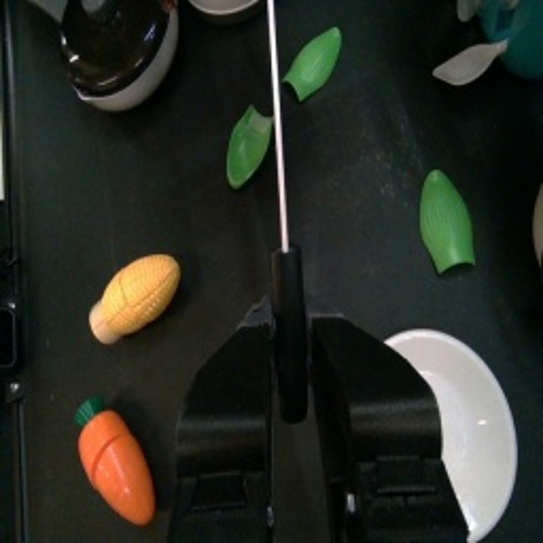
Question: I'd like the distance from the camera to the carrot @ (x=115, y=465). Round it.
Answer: 23 centimetres

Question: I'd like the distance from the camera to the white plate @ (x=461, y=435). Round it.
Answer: 21 centimetres

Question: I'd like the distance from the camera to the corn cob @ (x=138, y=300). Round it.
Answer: 25 centimetres

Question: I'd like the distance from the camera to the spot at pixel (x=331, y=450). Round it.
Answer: 11 centimetres

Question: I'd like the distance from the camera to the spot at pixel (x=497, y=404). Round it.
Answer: 20 centimetres

